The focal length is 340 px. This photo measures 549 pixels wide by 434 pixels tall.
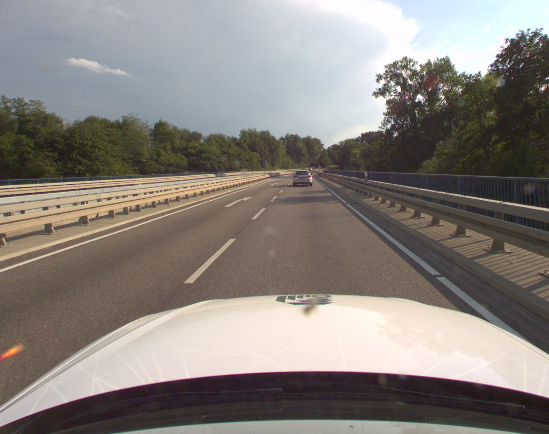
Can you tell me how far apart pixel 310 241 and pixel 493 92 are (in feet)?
87.8

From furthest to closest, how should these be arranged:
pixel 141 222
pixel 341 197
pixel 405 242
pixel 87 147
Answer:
pixel 87 147
pixel 341 197
pixel 141 222
pixel 405 242

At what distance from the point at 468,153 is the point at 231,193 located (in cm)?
2295

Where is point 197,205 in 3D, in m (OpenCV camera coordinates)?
(-3.18, -0.53, 14.62)

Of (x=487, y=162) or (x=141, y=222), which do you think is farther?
(x=487, y=162)

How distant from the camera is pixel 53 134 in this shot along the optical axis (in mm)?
75715

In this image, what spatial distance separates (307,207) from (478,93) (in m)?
25.5

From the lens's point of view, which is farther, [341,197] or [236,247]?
[341,197]

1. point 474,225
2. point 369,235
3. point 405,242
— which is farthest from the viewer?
point 369,235

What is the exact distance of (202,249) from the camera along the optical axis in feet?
22.3

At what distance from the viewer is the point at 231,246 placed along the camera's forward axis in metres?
6.95

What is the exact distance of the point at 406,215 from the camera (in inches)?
377

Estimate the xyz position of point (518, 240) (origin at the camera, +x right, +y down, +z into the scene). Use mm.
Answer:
(3307, 315, 4393)

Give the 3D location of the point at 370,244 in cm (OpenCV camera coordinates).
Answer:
(193, 53, 674)

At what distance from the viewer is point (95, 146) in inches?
3100

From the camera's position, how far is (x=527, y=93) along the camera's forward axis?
74.6 ft

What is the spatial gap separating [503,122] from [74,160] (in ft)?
262

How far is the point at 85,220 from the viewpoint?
10.1 meters

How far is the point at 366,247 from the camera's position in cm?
647

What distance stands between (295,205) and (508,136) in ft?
62.9

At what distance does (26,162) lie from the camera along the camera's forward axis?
233ft

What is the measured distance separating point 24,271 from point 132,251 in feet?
5.22

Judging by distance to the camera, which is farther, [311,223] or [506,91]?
[506,91]
